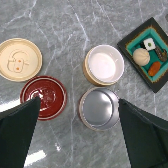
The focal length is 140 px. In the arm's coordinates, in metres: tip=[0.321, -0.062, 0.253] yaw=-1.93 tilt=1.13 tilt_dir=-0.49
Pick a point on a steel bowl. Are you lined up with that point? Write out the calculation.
Steel bowl: at (82, 109)
Spot straight below the gripper: (58, 109)
Offset right in the image ≈ 0.053 m
Offset up in the image ≈ 0.002 m
Image right, in the arm's axes = (cos(yaw), sin(yaw)) = (cos(-1.93), sin(-1.93)) = (-0.352, -0.936)
Image up, in the arm's axes = (-sin(yaw), cos(yaw)) = (0.936, -0.352)
Move = offset right * image right + offset up * image up = 0.053 * (-0.352, -0.936) + 0.002 * (0.936, -0.352) = (-0.017, -0.050) m
New position = tip + move = (0.321, -0.062) + (-0.017, -0.050) = (0.304, -0.112) m
Distance to move = sqrt((-0.017)^2 + (-0.050)^2) = 0.053 m
Lined up (within 0.02 m)? 0.053 >= 0.02, so no
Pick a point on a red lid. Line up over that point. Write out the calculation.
Red lid: at (43, 96)
Spot straight below the gripper: (58, 109)
Offset right in the image ≈ -0.041 m
Offset up in the image ≈ 0.034 m
Image right, in the arm's axes = (cos(yaw), sin(yaw)) = (cos(-1.93), sin(-1.93)) = (-0.352, -0.936)
Image up, in the arm's axes = (-sin(yaw), cos(yaw)) = (0.936, -0.352)
Move = offset right * image right + offset up * image up = -0.041 * (-0.352, -0.936) + 0.034 * (0.936, -0.352) = (0.046, 0.026) m
New position = tip + move = (0.321, -0.062) + (0.046, 0.026) = (0.367, -0.036) m
Distance to move = sqrt(0.046^2 + 0.026^2) = 0.053 m
Lined up to begin with (within 0.02 m)? 0.053 >= 0.02, so no
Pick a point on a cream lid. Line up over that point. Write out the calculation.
Cream lid: at (17, 59)
Spot straight below the gripper: (58, 109)
Offset right in the image ≈ -0.117 m
Offset up in the image ≈ 0.128 m
Image right, in the arm's axes = (cos(yaw), sin(yaw)) = (cos(-1.93), sin(-1.93)) = (-0.352, -0.936)
Image up, in the arm's axes = (-sin(yaw), cos(yaw)) = (0.936, -0.352)
Move = offset right * image right + offset up * image up = -0.117 * (-0.352, -0.936) + 0.128 * (0.936, -0.352) = (0.161, 0.064) m
New position = tip + move = (0.321, -0.062) + (0.161, 0.064) = (0.482, 0.002) m
Distance to move = sqrt(0.161^2 + 0.064^2) = 0.173 m
Lined up to begin with (within 0.02 m)? 0.173 >= 0.02, so no
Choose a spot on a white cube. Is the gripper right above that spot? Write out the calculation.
White cube: at (150, 44)
Spot straight below the gripper: (58, 109)
Offset right in the image ≈ 0.292 m
Offset up in the image ≈ 0.224 m
Image right, in the arm's axes = (cos(yaw), sin(yaw)) = (cos(-1.93), sin(-1.93)) = (-0.352, -0.936)
Image up, in the arm's axes = (-sin(yaw), cos(yaw)) = (0.936, -0.352)
Move = offset right * image right + offset up * image up = 0.292 * (-0.352, -0.936) + 0.224 * (0.936, -0.352) = (0.107, -0.352) m
New position = tip + move = (0.321, -0.062) + (0.107, -0.352) = (0.428, -0.414) m
Distance to move = sqrt(0.107^2 + (-0.352)^2) = 0.368 m
Lined up (within 0.02 m)? 0.368 >= 0.02, so no
